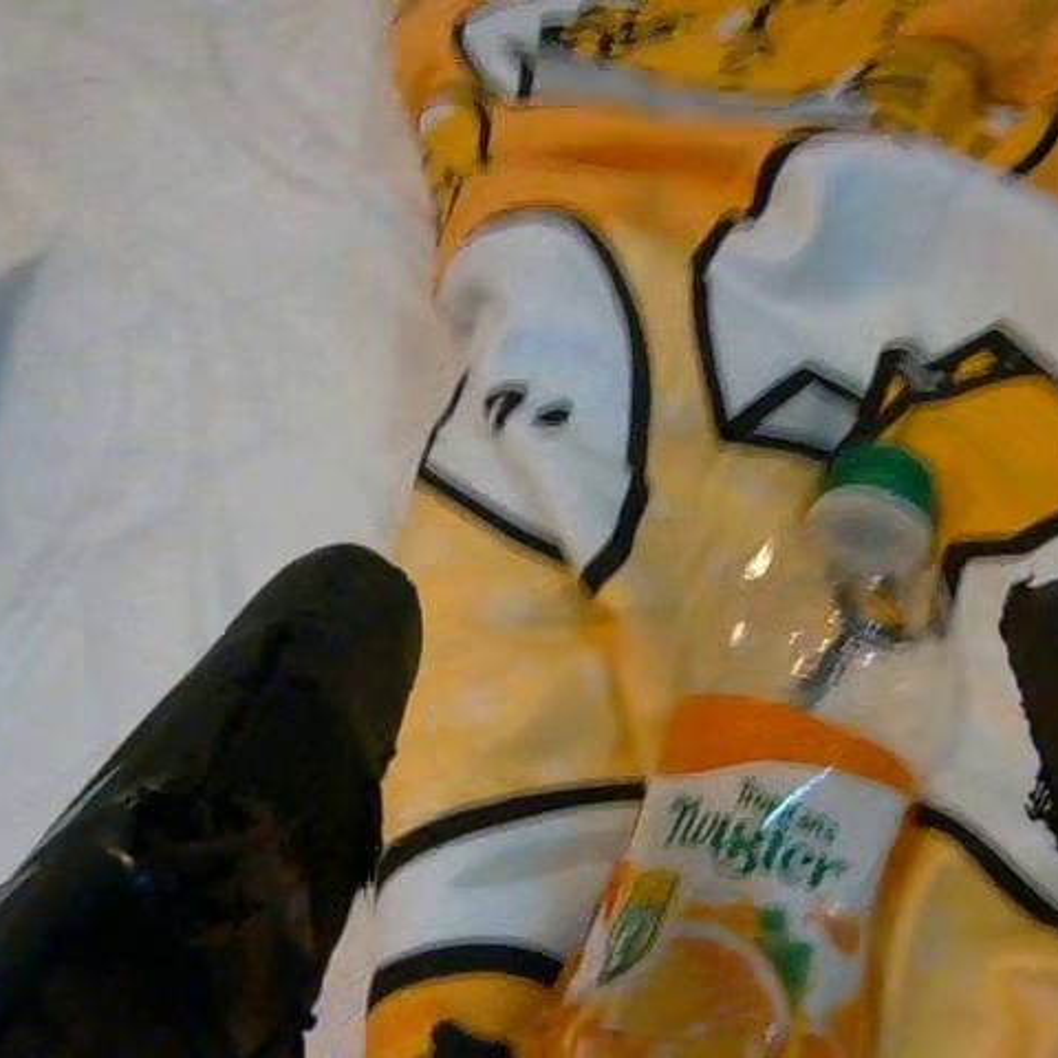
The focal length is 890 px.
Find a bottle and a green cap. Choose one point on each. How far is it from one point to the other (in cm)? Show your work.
Bottle: at (728, 935), depth ≈ 16.4 cm
Green cap: at (891, 468), depth ≈ 22.2 cm
Gap in the image plane ≈ 10.1 cm
Depth gap = 22.2 − 16.4 = 5.8 cm
Total distance = √(gap in the image plane² + depth gap²) = √(10.1² + 5.8²) = 11.6 cm
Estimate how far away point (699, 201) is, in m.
0.28
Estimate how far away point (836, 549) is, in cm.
21.5
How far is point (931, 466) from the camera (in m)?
0.23
